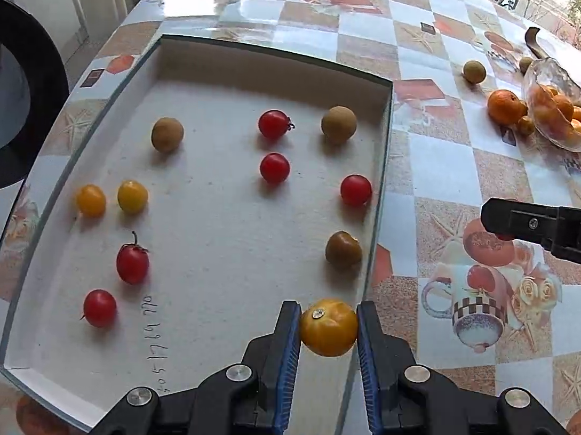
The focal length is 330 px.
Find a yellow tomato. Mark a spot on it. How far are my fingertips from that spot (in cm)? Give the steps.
Where the fingertips would meet: pixel (328, 312), depth ~ 13.1 cm
Yellow tomato: pixel (328, 327), depth ~ 11.1 cm
Forward = object depth - fingertip depth = 11.1 - 13.1 = -2.0 cm
Right of the fingertips ~ 0.0 cm
Down from the fingertips ~ 0.1 cm
Distance = sqrt(forward**2 + right**2 + down**2) = sqrt((-2.0)**2 + 0.0**2 + 0.1**2) = 2.0 cm
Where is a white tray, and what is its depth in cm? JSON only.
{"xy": [58, 288], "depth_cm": 16.5}
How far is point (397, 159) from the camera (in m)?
0.257
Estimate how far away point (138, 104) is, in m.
0.232
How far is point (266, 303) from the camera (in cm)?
19.2
